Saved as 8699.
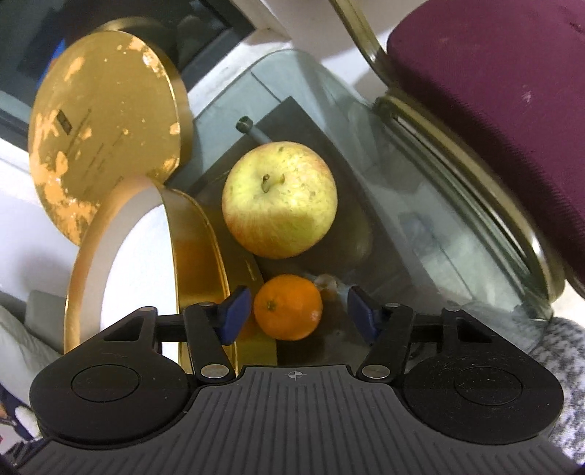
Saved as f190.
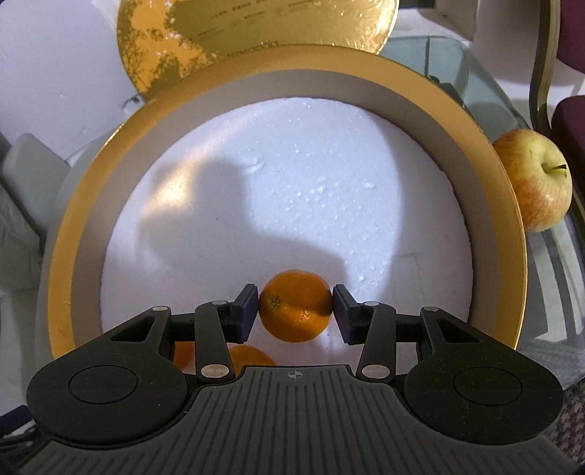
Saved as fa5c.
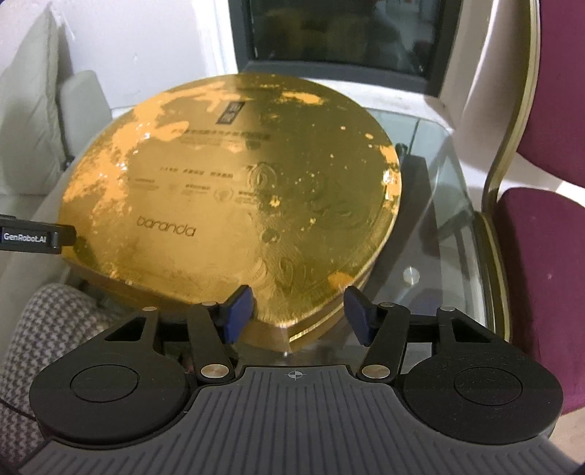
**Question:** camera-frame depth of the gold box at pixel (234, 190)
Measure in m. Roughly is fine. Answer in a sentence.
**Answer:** Relative to the camera, the gold box at pixel (234, 190) sits at a depth of 0.22 metres.

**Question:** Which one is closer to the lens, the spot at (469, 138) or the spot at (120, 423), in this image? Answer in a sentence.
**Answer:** Of the spot at (469, 138) and the spot at (120, 423), nearest the camera position is the spot at (120, 423).

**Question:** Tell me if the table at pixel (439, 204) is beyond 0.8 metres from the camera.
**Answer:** No

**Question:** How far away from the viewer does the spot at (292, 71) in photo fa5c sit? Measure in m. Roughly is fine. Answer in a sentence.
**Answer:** Relative to the camera, the spot at (292, 71) in photo fa5c sits at a depth of 0.55 metres.

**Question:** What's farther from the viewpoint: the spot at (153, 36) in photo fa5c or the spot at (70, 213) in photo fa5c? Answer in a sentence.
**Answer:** Of the spot at (153, 36) in photo fa5c and the spot at (70, 213) in photo fa5c, the more distant from the viewpoint is the spot at (153, 36) in photo fa5c.

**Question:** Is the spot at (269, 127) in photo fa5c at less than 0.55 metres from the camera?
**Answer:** Yes

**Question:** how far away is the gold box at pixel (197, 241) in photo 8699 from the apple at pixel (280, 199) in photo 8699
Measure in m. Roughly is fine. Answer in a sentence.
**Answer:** The gold box at pixel (197, 241) in photo 8699 lies at a distance from the apple at pixel (280, 199) in photo 8699 of about 0.07 metres.

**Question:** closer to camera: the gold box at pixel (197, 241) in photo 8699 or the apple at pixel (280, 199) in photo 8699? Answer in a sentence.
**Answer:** Of the gold box at pixel (197, 241) in photo 8699 and the apple at pixel (280, 199) in photo 8699, the lower depth value goes to the apple.

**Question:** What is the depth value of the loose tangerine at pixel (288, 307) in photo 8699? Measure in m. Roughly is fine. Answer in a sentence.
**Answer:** The picture puts the loose tangerine at pixel (288, 307) in photo 8699 at a depth of 0.16 metres.

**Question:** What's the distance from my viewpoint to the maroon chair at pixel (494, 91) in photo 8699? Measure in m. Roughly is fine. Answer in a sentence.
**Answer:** The maroon chair at pixel (494, 91) in photo 8699 lies at roughly 0.16 metres from the camera.

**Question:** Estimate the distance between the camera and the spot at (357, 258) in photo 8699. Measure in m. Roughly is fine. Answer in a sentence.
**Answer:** Relative to the camera, the spot at (357, 258) in photo 8699 sits at a depth of 0.22 metres.

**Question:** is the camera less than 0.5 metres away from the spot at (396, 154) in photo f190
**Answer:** Yes

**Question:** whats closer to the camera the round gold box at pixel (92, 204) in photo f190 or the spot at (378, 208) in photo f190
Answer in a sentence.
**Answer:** The round gold box at pixel (92, 204) in photo f190 and the spot at (378, 208) in photo f190 differ in depth, and the closer of them is the spot at (378, 208) in photo f190.

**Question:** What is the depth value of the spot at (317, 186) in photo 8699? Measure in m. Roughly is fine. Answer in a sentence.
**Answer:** The z-distance from the camera to the spot at (317, 186) in photo 8699 is 0.16 metres.

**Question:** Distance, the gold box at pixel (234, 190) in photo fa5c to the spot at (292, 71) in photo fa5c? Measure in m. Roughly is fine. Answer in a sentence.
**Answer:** A straight line from the gold box at pixel (234, 190) in photo fa5c to the spot at (292, 71) in photo fa5c would be 0.47 metres long.

